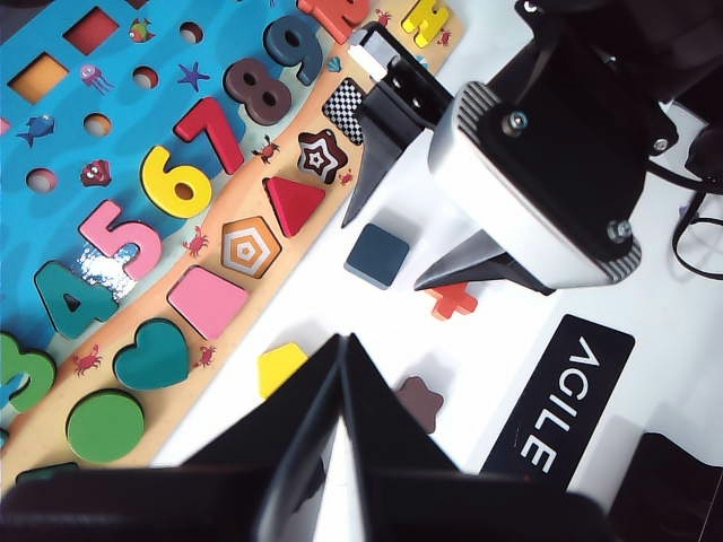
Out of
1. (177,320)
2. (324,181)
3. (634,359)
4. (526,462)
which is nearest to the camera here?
(177,320)

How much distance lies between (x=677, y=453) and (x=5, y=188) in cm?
49.5

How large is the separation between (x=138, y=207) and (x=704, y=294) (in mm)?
487

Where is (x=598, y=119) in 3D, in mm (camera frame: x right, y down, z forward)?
(74, -50, 168)

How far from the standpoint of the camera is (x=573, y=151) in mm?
155

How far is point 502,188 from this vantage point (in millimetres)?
148

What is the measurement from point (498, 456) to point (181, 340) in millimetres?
250

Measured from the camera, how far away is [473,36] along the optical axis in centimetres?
41.8

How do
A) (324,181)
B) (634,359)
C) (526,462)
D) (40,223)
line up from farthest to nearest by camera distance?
(634,359) > (526,462) > (324,181) > (40,223)

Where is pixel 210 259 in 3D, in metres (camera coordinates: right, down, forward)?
(-0.094, -0.008, 0.300)

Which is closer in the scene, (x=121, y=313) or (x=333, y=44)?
(x=121, y=313)

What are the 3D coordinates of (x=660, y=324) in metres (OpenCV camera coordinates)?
(0.258, 0.047, 0.460)

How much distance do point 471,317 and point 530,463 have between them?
134mm

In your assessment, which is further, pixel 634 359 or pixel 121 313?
pixel 634 359

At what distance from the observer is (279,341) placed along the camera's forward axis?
12.38 inches

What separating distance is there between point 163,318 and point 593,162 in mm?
231

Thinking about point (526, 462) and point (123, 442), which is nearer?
point (123, 442)

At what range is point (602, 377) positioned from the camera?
1.414ft

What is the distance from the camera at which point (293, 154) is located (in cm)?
32.8

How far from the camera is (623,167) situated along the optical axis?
162mm

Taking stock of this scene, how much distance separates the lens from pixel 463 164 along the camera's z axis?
5.90 inches

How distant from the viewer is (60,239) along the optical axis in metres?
0.264

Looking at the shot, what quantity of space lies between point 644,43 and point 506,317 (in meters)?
0.222
